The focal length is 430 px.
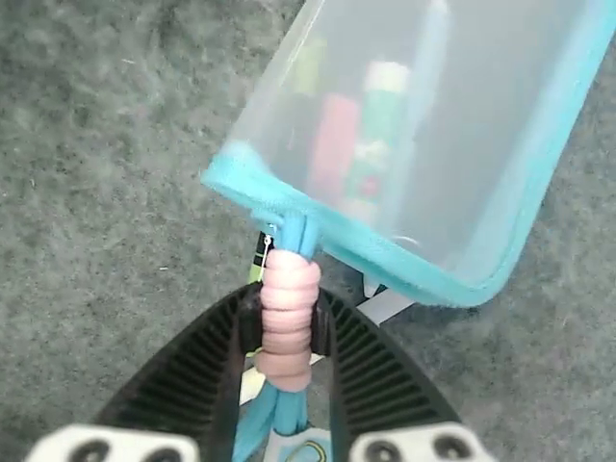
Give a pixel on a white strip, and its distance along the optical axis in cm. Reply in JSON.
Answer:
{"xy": [387, 304], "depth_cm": 20.2}

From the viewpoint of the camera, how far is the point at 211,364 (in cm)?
9.7

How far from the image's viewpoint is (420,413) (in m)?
0.085

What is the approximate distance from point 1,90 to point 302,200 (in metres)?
0.134

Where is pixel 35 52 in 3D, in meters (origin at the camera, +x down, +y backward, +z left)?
(-0.070, -0.170, 0.111)

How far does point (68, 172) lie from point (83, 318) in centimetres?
6.1

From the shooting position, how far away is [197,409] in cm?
8.5

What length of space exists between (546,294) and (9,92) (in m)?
0.262

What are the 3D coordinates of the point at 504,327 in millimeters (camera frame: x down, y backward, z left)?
(50, -225, -97)

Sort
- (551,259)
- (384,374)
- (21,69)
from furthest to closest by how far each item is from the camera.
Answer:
1. (551,259)
2. (21,69)
3. (384,374)

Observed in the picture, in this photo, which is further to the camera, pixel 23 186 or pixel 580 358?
pixel 580 358

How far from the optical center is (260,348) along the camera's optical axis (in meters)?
0.122

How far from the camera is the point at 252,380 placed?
0.648ft

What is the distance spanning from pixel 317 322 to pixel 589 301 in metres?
0.184

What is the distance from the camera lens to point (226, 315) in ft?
0.374

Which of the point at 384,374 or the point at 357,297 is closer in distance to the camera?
the point at 384,374

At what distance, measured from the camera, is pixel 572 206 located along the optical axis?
0.741 feet

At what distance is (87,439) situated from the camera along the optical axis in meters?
0.071
